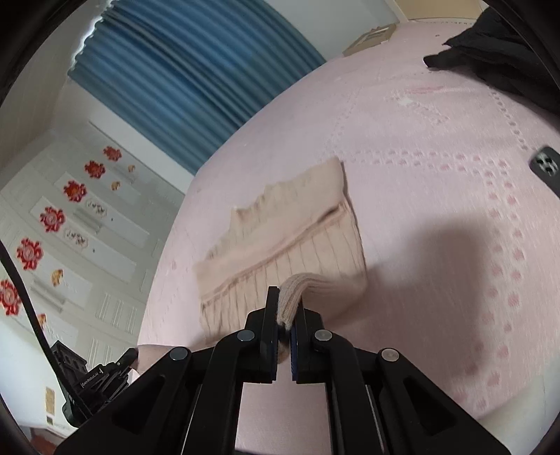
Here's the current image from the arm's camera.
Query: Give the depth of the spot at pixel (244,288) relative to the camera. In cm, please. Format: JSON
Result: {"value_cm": 38.9}
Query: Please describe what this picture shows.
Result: A black two-fingered gripper is positioned over a piece of fabric on a bed in a room, as seen through a wide-angle camera.
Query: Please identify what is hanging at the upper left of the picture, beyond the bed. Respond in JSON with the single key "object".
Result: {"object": "blue curtain"}
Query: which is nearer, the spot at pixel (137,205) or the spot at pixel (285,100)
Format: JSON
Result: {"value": "spot at pixel (285,100)"}
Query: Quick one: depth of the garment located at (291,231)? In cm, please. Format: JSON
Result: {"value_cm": 37.8}
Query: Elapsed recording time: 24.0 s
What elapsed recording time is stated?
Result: 24.0 s
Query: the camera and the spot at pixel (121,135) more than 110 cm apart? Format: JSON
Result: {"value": true}
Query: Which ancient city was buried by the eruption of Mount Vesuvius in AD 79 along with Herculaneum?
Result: Pompeii
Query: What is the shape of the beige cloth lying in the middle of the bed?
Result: The beige cloth has a roughly rectangular shape with uneven edges.
